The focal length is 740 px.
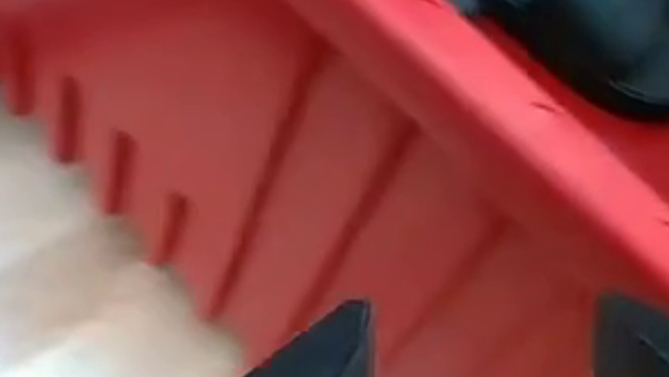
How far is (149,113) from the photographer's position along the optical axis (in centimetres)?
26.7

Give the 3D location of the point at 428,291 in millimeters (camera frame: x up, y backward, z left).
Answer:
(-26, -187, -24)

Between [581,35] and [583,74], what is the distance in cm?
2.6

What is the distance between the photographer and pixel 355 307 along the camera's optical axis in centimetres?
10.2

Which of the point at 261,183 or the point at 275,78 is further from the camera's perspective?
the point at 261,183

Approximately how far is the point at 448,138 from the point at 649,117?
394mm

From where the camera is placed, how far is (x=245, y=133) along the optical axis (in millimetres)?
221

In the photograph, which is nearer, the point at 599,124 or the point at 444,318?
the point at 444,318

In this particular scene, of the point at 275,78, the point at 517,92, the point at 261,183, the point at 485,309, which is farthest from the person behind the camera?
the point at 261,183

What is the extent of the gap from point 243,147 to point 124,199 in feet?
0.414

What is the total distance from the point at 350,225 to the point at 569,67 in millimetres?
325

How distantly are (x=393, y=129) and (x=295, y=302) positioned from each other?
10.1 cm

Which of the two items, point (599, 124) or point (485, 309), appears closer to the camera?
point (485, 309)

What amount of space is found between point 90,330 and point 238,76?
0.527ft

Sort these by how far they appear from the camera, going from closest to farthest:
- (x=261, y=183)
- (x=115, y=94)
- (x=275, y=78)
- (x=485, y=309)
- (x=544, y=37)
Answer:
(x=485, y=309), (x=275, y=78), (x=261, y=183), (x=115, y=94), (x=544, y=37)

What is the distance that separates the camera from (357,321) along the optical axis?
0.314ft

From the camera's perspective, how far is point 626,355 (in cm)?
8.7

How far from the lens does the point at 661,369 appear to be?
0.255 ft

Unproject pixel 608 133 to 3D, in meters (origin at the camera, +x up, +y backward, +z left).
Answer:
(0.036, -0.472, -0.181)

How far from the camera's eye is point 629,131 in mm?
480

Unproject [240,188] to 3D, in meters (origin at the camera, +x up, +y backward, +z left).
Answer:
(0.000, -0.240, 0.029)

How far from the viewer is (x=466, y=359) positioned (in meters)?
0.189

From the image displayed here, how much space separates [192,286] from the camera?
0.319 meters
